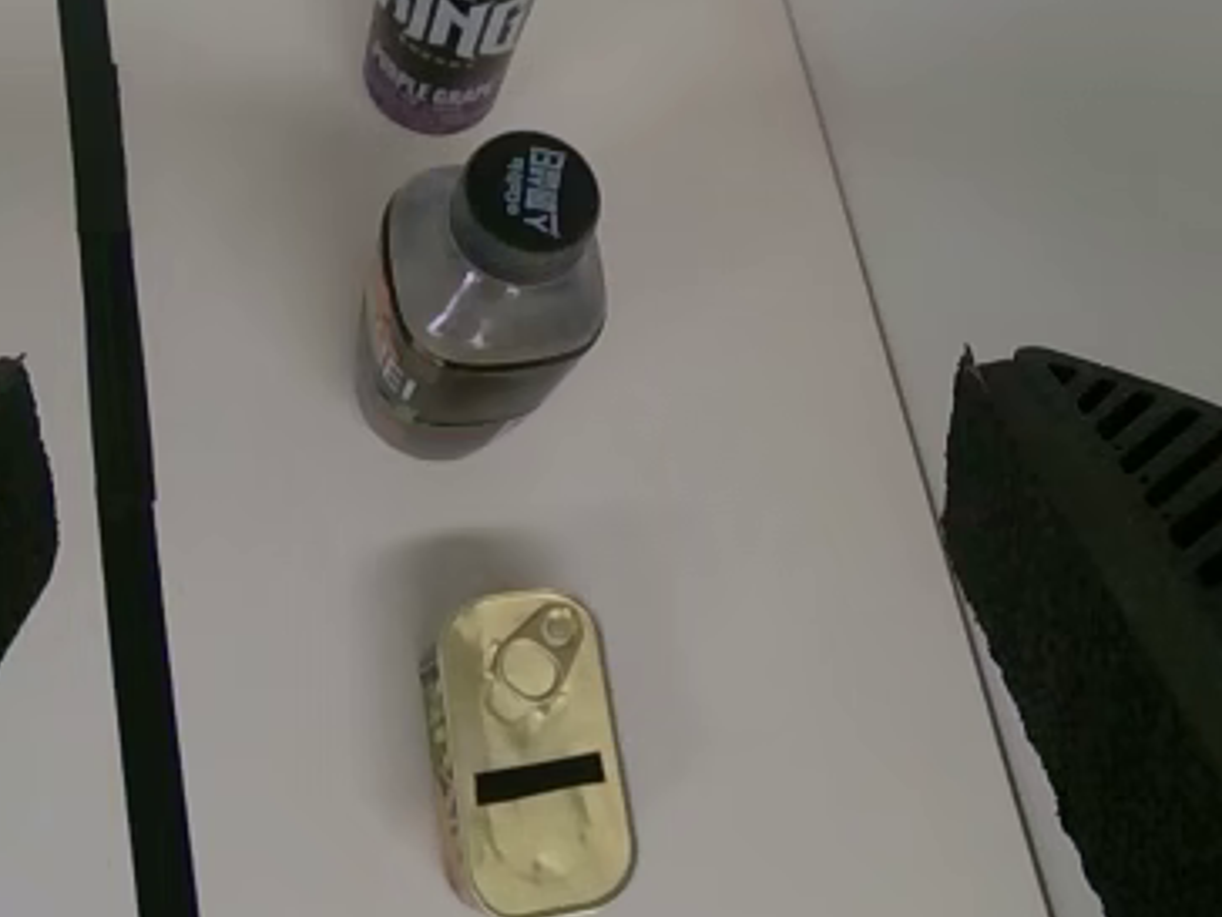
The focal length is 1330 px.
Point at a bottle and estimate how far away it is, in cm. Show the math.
Pixel: (481, 310)
Edge pixels: (367, 293), (602, 293)
Span in pixels = 602 - 367 = 235 px
Real span ~ 7.3 cm
Depth = focal length * real span / span in pixels = 1330 * 7.3 / 235 = 41.3 cm
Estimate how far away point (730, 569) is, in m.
0.51
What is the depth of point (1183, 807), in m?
0.07
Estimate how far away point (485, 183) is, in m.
0.36
